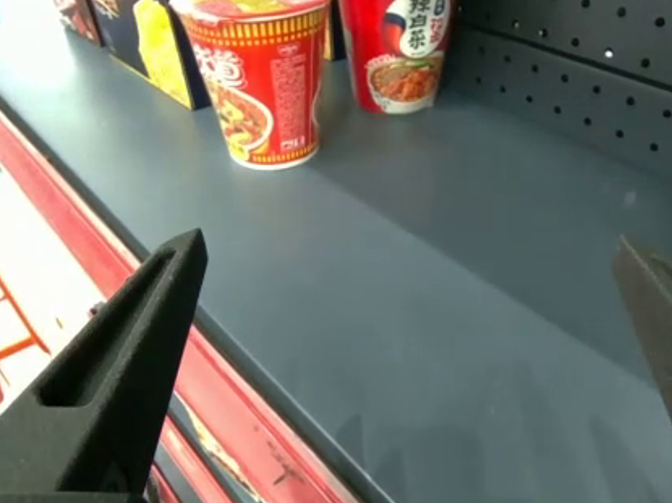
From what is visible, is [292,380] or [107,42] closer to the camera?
[292,380]

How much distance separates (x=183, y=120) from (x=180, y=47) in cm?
5.1

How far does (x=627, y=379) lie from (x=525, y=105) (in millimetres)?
238

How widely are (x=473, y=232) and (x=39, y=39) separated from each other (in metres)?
0.477

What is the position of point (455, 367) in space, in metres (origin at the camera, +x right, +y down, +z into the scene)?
(0.054, 0.052, 0.234)

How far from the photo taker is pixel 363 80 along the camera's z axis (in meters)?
0.396

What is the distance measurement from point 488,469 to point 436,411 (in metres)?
0.031

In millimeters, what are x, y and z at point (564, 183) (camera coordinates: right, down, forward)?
(143, -43, 324)

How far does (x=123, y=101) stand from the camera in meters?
0.433

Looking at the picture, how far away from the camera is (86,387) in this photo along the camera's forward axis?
87 millimetres

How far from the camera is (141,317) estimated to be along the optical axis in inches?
3.77

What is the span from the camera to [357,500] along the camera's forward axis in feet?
0.639

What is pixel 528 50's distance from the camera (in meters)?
0.381

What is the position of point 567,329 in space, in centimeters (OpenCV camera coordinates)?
(11.0, 3.7, 24.5)

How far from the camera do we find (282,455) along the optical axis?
0.214 meters

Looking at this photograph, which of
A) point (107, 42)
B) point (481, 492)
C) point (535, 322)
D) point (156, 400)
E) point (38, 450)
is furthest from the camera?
point (107, 42)

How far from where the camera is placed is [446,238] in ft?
0.964

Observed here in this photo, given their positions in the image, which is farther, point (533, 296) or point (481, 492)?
point (533, 296)

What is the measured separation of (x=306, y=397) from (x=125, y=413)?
0.149 metres

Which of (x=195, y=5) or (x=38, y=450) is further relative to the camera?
(x=195, y=5)

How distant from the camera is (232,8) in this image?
29.0cm

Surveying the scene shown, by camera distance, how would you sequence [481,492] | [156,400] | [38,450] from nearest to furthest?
[38,450] < [156,400] < [481,492]
